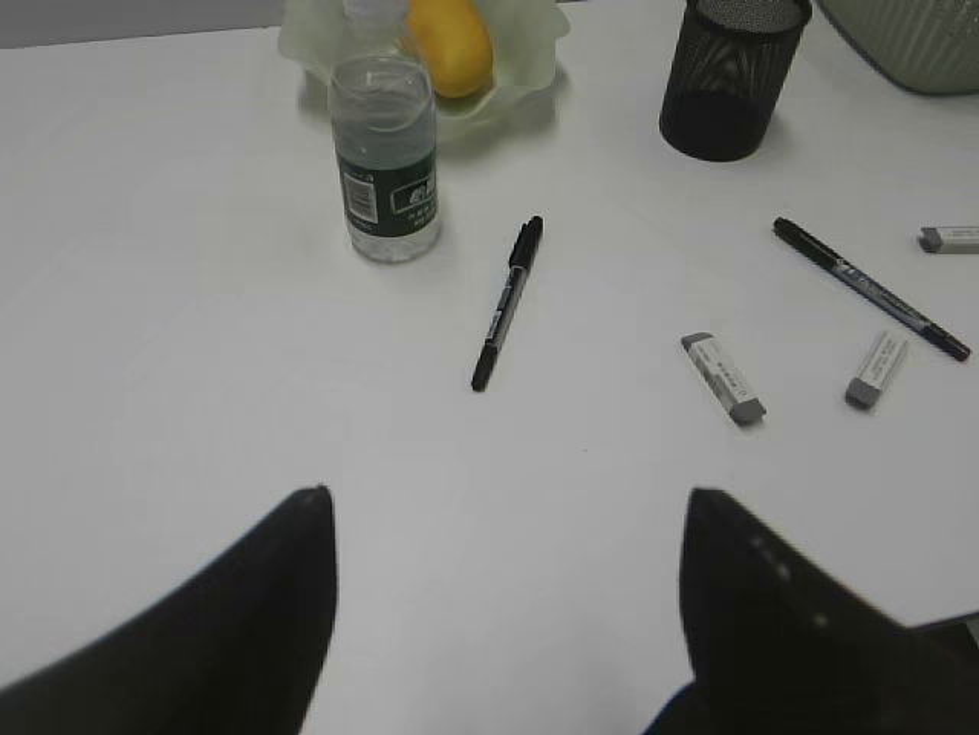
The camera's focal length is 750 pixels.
Prompt: The glossy black pen at column 525, row 248 or the bottle — which is the hand nearer to?
Response: the bottle

Prompt: In this image, is the grey-and-white eraser at column 884, row 359 less than 0.6 m from the tips of the fingers?
Response: yes

